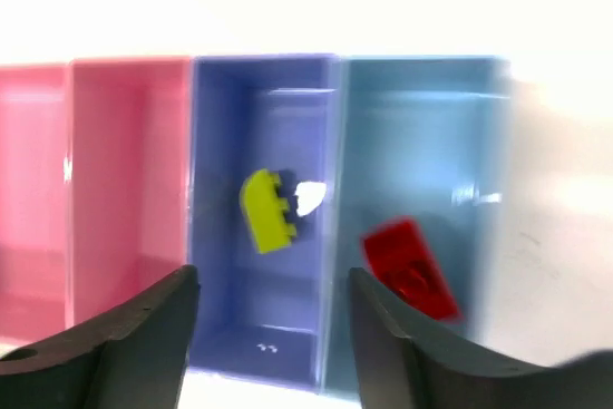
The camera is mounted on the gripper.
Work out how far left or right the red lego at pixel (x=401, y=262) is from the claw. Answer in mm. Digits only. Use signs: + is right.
67
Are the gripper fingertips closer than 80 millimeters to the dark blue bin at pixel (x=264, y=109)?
no
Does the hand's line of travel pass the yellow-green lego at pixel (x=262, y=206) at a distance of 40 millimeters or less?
no
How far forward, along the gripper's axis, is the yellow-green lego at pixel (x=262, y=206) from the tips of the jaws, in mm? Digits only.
94
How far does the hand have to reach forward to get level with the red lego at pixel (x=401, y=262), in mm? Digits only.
55
